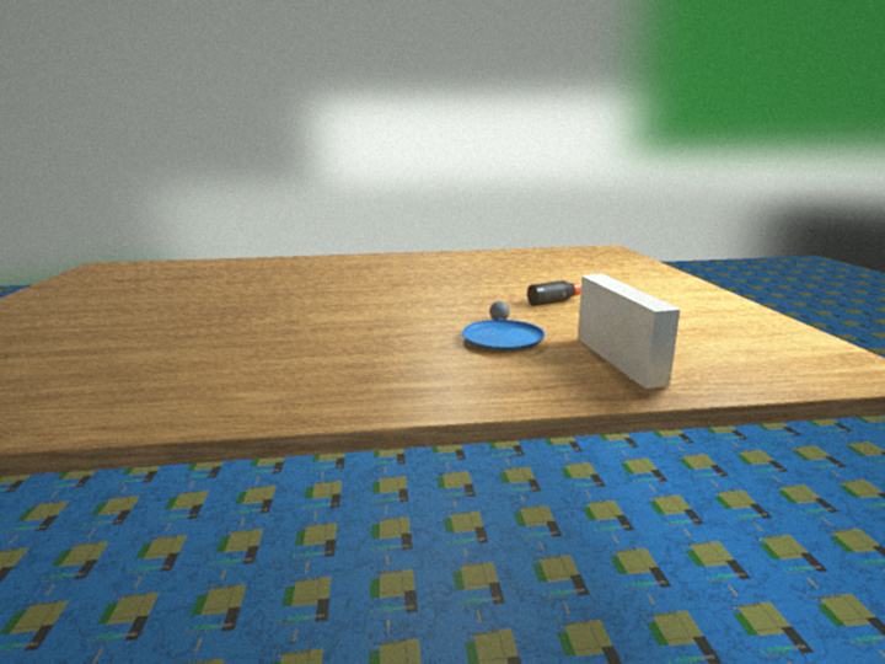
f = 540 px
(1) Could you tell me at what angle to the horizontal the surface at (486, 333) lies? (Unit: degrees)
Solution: 1
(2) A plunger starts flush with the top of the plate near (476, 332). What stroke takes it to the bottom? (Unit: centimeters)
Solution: 1.0
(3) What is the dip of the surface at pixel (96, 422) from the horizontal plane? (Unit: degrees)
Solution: 0
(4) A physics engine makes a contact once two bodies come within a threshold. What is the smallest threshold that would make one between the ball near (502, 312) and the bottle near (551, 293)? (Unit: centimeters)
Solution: 9.8
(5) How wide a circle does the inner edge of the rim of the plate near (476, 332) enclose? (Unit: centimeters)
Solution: 13.8
